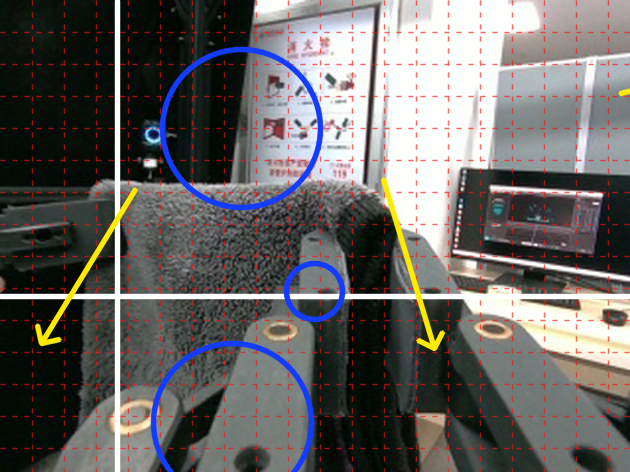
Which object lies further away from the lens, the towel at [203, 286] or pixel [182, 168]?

Pixel [182, 168]

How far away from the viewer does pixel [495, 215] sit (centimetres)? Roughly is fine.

About 161 cm

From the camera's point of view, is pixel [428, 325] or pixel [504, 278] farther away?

Pixel [504, 278]

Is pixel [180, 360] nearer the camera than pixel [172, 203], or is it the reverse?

Pixel [180, 360]

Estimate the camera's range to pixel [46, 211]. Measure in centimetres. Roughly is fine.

About 17 cm

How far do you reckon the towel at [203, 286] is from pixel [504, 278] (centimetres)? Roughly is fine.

About 168 cm

